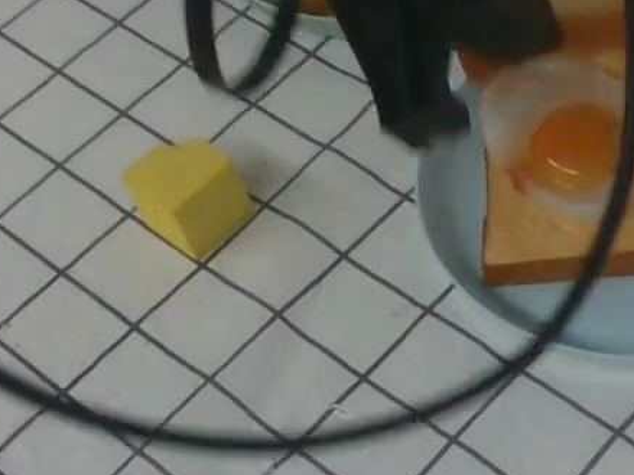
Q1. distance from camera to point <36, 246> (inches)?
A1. 23.6 in

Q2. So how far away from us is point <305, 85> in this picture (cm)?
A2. 63.1 cm

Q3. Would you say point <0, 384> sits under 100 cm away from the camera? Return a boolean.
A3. true

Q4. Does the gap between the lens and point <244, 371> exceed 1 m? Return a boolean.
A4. false

